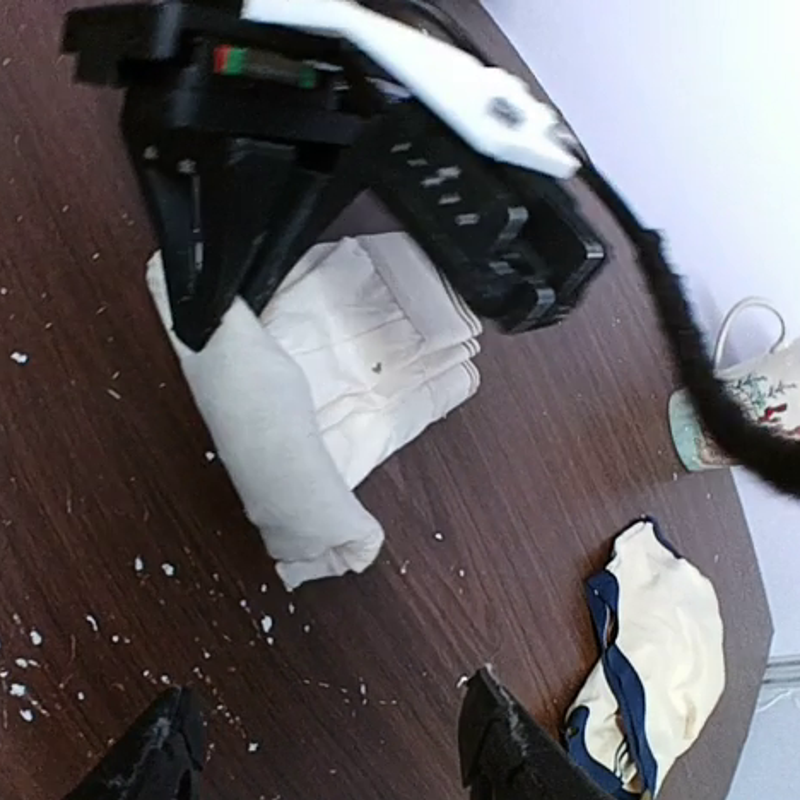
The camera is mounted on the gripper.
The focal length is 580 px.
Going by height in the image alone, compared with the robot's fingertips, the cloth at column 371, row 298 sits higher.
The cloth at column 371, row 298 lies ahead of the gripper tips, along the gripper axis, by 16.5 centimetres.
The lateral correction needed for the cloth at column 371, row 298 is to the right.
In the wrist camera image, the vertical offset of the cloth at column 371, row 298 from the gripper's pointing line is 3.5 centimetres up.
